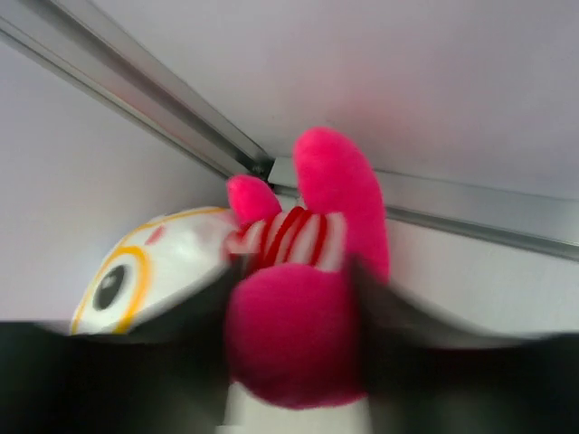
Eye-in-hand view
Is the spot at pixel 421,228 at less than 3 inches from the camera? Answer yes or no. no
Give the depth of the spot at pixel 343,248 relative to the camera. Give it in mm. approx. 132 millimeters
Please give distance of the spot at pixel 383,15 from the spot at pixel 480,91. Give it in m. approx. 0.042 meters
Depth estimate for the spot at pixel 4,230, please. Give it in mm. approx. 169 millimeters
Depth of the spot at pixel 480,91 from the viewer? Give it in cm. approx. 11.4 centimeters
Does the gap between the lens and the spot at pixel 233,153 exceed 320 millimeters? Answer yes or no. no
